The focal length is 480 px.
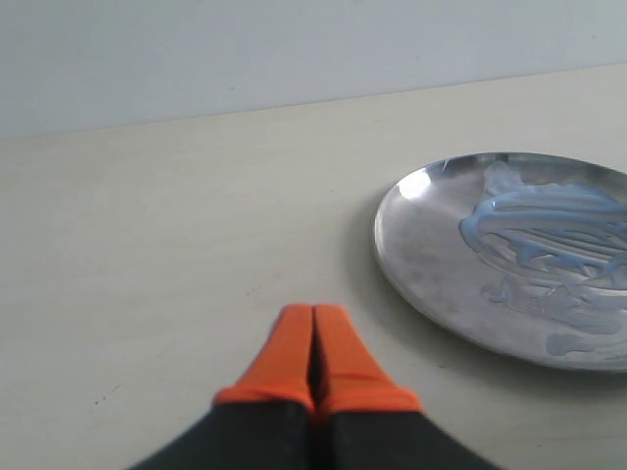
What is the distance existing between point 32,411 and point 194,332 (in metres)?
0.10

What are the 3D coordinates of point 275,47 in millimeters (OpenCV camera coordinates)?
(-48, -233, 594)

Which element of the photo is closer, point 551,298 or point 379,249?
point 551,298

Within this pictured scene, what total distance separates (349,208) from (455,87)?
315mm

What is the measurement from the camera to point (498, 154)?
18.67 inches

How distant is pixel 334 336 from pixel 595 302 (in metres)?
0.30

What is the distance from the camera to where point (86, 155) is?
563 mm

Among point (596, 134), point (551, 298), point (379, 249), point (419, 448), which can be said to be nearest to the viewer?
point (419, 448)

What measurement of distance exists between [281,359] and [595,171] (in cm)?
44.5

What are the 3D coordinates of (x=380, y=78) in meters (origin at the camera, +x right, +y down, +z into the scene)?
(0.089, -0.209, 0.639)

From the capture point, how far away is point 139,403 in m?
0.30

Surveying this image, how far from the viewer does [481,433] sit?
0.28 metres

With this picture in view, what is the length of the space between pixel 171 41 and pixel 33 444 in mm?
453

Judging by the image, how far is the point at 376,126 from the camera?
1.894 feet

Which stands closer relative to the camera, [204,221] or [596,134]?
[204,221]

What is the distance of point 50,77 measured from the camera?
57.6cm

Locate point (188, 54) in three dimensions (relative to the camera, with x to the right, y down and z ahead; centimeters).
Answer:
(-15.2, -22.0, 58.3)

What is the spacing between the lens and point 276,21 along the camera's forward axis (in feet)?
1.89

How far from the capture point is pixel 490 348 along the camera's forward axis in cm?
30.3

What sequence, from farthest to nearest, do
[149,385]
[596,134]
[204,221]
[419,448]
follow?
1. [596,134]
2. [204,221]
3. [149,385]
4. [419,448]

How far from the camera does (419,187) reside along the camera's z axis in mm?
449

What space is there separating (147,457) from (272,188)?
0.899 ft

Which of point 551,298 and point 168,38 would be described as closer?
point 551,298
